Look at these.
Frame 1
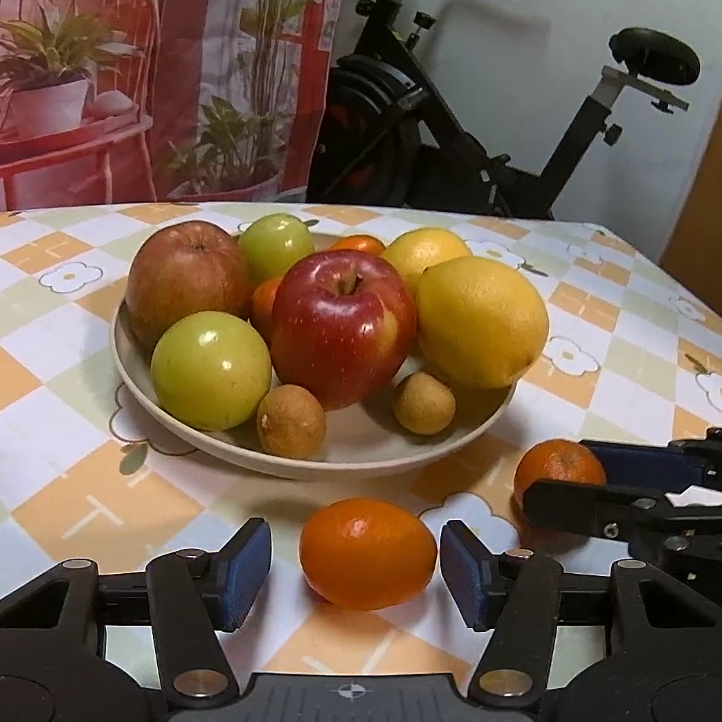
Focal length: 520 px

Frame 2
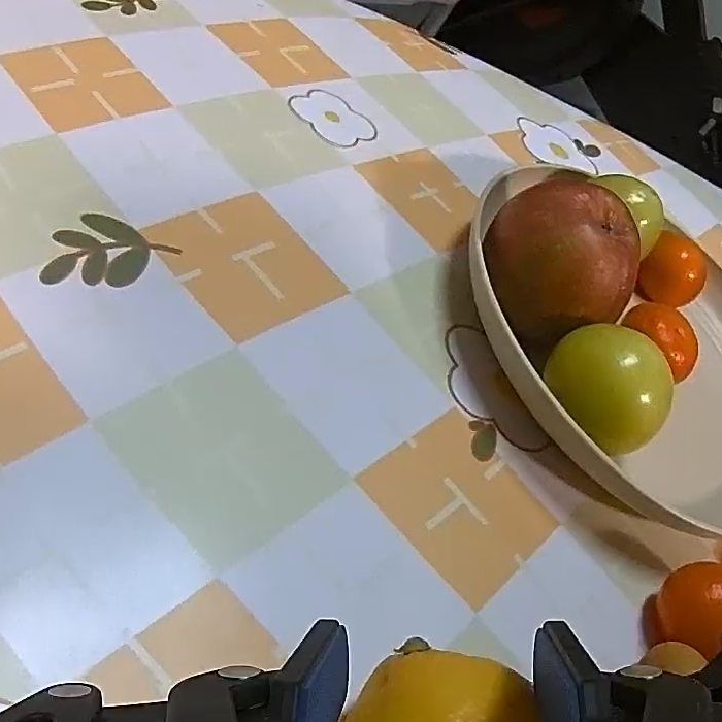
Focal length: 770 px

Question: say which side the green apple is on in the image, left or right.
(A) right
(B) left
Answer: A

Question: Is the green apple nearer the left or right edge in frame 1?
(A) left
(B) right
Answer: A

